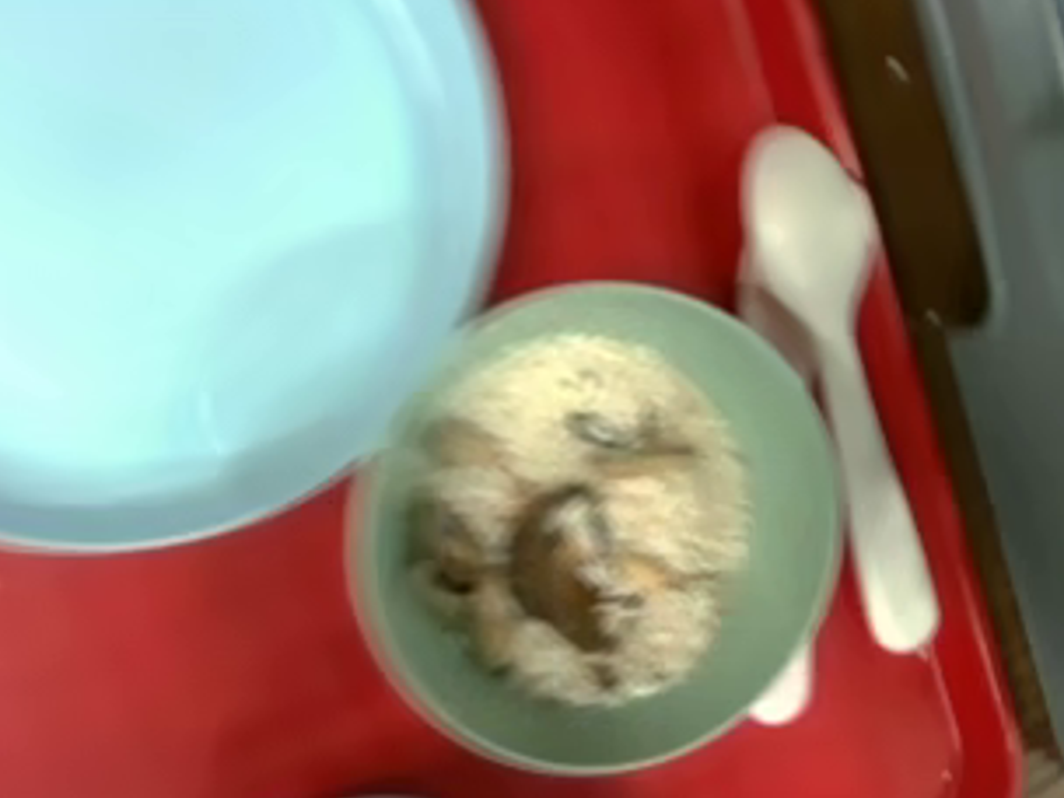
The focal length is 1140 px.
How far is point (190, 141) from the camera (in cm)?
27.6
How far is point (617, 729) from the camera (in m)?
0.295
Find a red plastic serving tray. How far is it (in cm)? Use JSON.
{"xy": [29, 712], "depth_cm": 28.4}
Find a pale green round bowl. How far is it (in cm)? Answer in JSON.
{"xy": [544, 736], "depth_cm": 28.8}
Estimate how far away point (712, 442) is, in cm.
31.3
